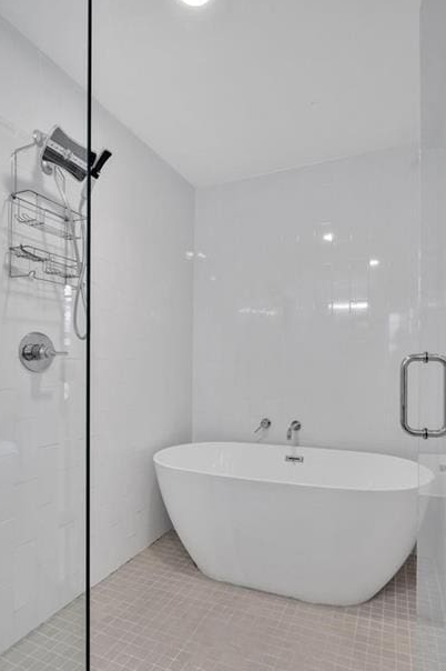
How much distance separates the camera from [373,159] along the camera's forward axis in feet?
9.74

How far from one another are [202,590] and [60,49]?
8.45 ft

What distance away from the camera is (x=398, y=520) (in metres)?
1.89

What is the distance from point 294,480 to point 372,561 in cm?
87

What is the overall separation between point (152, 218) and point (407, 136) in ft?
5.62

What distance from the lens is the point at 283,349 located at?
309 centimetres

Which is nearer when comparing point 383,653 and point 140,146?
point 383,653

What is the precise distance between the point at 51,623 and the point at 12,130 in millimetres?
1643

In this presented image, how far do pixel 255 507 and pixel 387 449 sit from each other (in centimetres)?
116

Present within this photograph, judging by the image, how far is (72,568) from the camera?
49.3 inches

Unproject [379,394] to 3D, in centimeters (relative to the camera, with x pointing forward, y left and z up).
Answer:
(280, -105, -40)

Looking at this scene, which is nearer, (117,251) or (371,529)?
(371,529)

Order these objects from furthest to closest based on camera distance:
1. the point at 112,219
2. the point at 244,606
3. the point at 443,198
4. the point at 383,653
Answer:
the point at 112,219, the point at 244,606, the point at 383,653, the point at 443,198

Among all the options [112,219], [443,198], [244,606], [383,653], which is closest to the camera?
[443,198]

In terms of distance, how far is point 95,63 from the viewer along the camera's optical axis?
2139 millimetres

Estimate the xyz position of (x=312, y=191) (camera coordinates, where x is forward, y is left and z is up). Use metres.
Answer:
(3.14, -0.65, 1.03)

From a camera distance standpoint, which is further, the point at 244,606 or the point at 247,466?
the point at 247,466

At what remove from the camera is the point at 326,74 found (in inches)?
86.5

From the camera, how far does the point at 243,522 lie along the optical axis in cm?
209

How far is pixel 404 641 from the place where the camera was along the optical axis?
174cm

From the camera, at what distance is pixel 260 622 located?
6.16 feet

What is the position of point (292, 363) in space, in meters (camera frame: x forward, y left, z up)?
(3.06, -0.50, -0.21)

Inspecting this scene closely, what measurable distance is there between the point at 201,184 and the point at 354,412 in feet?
6.95
